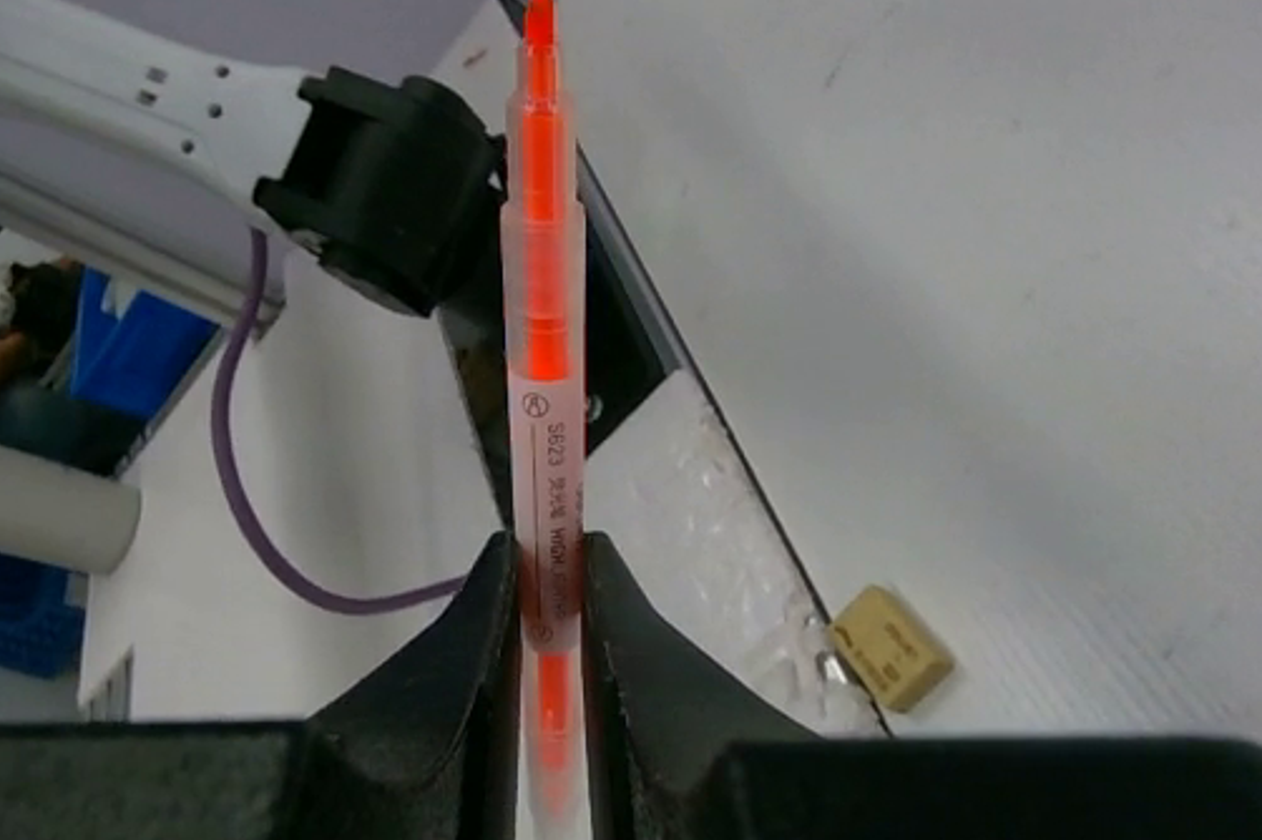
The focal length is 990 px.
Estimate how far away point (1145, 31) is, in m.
0.315
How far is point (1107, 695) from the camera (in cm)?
25.5
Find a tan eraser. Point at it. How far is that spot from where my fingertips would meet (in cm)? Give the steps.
Where the fingertips would meet: pixel (553, 534), depth ≈ 14.9 cm
Tan eraser: pixel (881, 637), depth ≈ 29.6 cm
Ahead = object depth - fingertip depth = 29.6 - 14.9 = 14.7 cm
Right of the fingertips ≈ 9.7 cm
Down from the fingertips ≈ 4.9 cm
Distance = √(ahead² + right² + down²) = √(14.7² + 9.7² + 4.9²) = 18.3 cm
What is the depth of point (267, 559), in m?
0.379
